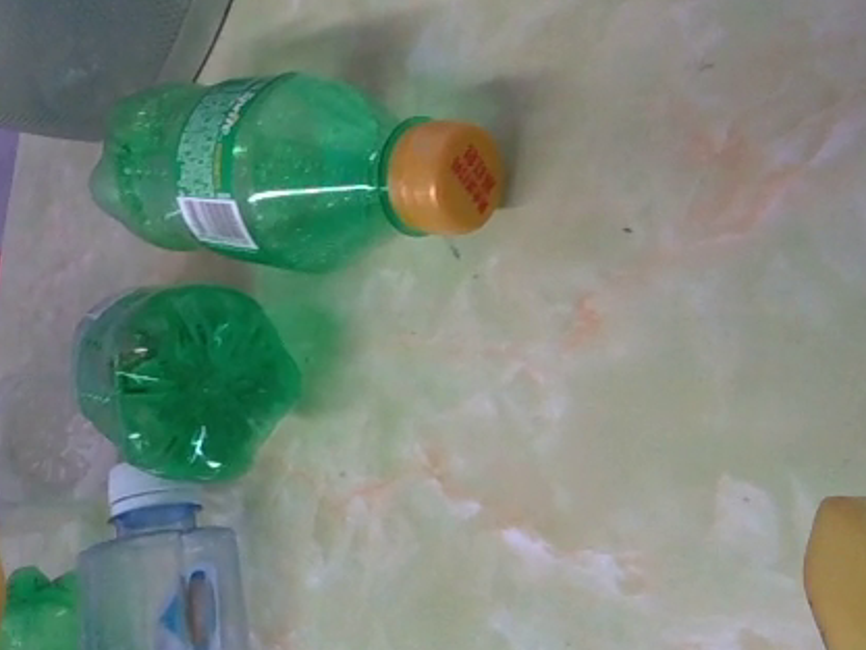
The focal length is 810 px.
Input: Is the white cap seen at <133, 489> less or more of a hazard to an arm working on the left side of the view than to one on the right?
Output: More
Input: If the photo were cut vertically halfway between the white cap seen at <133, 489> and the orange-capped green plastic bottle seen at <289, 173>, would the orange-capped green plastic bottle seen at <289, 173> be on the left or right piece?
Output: Right
